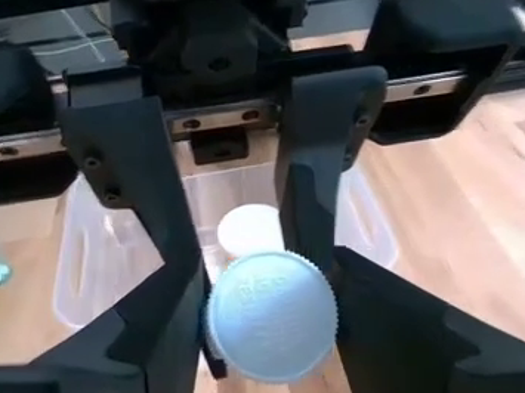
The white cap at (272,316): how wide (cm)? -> about 2.5 cm
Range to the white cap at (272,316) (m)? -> about 0.089 m
